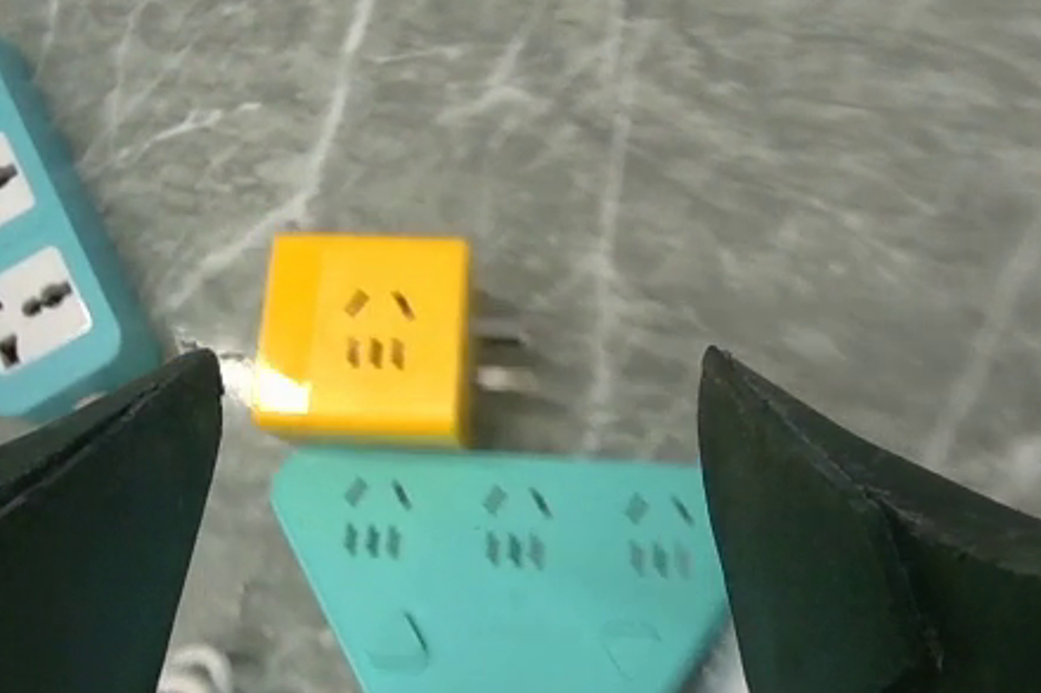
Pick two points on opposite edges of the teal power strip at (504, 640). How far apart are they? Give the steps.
Physical size ≈ 10.5 cm
Endpoints: (339, 640), (713, 640)
Size in pixels = 713 - 339 = 374 px
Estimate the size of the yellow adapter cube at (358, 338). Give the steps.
Physical size ≈ 6.1 cm
Endpoints: (261, 335), (471, 342)
Size in pixels = √((471 - 261)² + (342 - 335)²) = 210 px
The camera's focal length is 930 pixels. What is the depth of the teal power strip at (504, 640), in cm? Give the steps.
Distance = focal length · physical size / size in pixels = 930 · 10.5 / 374 = 26.1 cm
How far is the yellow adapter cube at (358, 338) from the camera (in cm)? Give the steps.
Distance = focal length · physical size / size in pixels = 930 · 6.1 / 210 = 27.0 cm
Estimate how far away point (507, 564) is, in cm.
27.2
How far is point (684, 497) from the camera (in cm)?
27.5
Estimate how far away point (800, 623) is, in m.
0.098
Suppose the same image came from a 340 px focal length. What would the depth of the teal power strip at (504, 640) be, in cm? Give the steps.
Distance = focal length · physical size / size in pixels = 340 · 10.5 / 374 = 9.5 cm
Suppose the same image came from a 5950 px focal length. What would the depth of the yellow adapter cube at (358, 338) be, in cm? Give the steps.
Distance = focal length · physical size / size in pixels = 5950 · 6.1 / 210 = 172.8 cm
